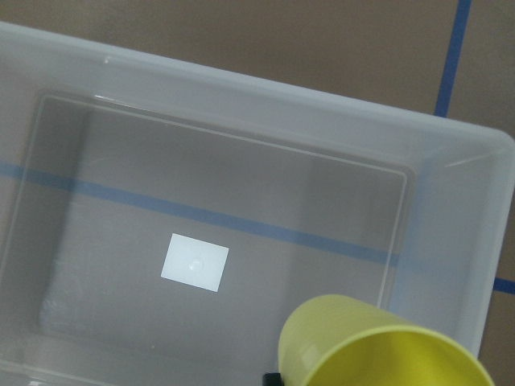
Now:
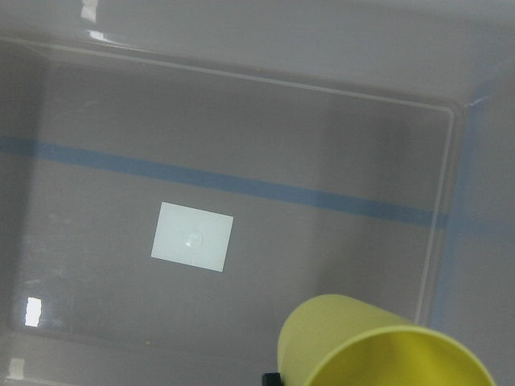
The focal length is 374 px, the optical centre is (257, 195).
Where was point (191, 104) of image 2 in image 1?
[201, 157]
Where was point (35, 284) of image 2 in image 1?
[64, 294]
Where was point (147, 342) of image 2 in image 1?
[153, 347]
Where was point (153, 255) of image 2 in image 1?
[162, 275]
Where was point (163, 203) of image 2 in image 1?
[173, 234]
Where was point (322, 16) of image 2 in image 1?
[302, 112]
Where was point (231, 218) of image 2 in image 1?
[227, 249]
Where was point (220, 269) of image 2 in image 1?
[216, 290]
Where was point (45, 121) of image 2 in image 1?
[83, 163]
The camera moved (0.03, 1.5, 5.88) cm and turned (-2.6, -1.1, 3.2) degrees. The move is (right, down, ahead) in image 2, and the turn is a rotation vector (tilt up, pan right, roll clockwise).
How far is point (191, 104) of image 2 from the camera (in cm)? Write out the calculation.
Match in image 1: (201, 157)
Lens distortion: small
Without the rotation = (201, 157) rotated by (2.6, 1.1, -3.2) degrees = (206, 143)
Shift in y = 143 − 104 = 39 px
Pixels from centre = 143 − 195 = -52 px
Depth = (focal length × move down − pixels from centre × move ahead) ÷ shift = (374 × 1.5 − (-52) × 5.88) ÷ 39 = (561 − (-305.76)) ÷ 39 = 866.76 ÷ 39 = 22.2 cm
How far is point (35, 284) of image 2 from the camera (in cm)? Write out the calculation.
Match in image 1: (64, 294)
Lens distortion: small
Without the rotation = (64, 294) rotated by (2.6, 1.1, -3.2) degrees = (80, 285)
Shift in x = 80 − 35 = 45 px
Pixels from centre = 80 − 257 = -177 px
Depth = (focal length × move right − pixels from centre × move ahead) ÷ shift = (374 × 0.03 − (-177) × 5.88) ÷ 45 = (11.22 − (-1040.76)) ÷ 45 = 1051.98 ÷ 45 = 23.4 cm
